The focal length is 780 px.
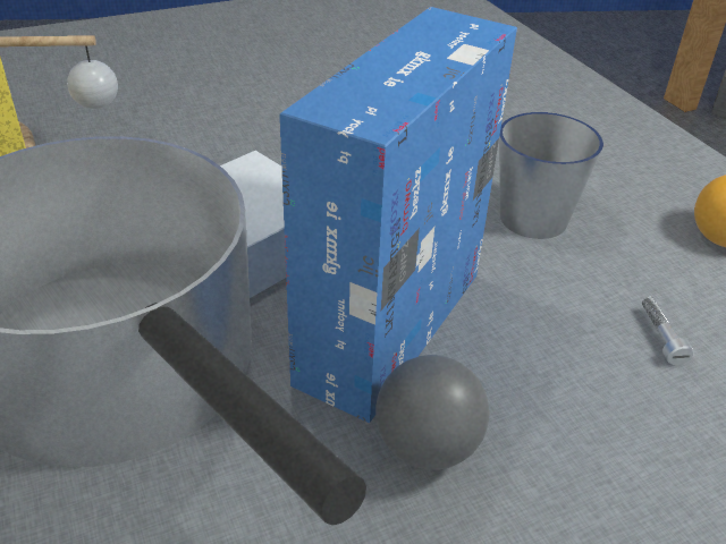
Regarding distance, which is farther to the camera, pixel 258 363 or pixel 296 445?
pixel 258 363

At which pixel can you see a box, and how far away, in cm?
[388,200], 40.0 cm

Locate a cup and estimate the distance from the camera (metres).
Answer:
(542,184), 0.619 metres

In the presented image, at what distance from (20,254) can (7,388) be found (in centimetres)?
16.7

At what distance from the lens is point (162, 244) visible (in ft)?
1.971

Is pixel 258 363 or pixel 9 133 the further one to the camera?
pixel 9 133

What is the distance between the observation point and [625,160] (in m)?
0.769

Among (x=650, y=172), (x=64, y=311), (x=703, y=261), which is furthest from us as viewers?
(x=650, y=172)

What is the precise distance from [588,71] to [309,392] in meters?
0.597

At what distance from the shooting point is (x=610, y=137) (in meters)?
0.803

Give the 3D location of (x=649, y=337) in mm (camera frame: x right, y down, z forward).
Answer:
(212, 48, 575)

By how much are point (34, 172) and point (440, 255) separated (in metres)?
0.288

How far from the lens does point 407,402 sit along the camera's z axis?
1.448 ft

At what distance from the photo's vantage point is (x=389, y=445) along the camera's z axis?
0.458 meters

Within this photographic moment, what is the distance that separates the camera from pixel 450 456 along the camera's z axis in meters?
0.444

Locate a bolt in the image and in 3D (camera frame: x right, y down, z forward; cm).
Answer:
(673, 345), at (21.7, 5.1, 54.5)

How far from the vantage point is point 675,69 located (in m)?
2.336

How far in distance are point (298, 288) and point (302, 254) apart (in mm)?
27

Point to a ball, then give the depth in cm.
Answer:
[432,411], 43.6 cm

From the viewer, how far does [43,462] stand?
47.1cm

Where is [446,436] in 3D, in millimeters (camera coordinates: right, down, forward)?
(47, 93, 437)
